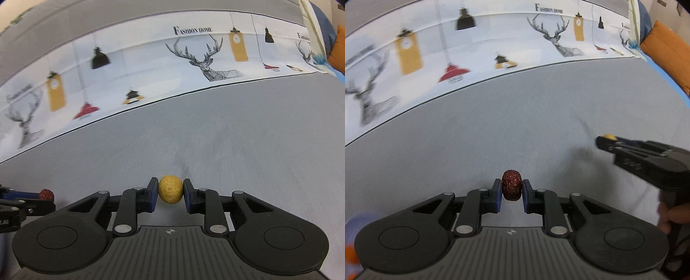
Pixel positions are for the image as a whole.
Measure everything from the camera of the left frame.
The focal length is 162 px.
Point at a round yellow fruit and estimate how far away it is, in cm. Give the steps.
Location: (170, 192)
Endpoints: (170, 174), (170, 203)
Size in the image = 203 − 174 = 29 px
Physical size ≈ 2.4 cm
Depth = focal length × physical size / size in the image = 162 × 2.4 / 29 = 13.4 cm
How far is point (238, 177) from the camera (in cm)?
18.8
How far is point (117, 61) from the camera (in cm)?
39.3
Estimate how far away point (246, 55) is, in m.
0.453
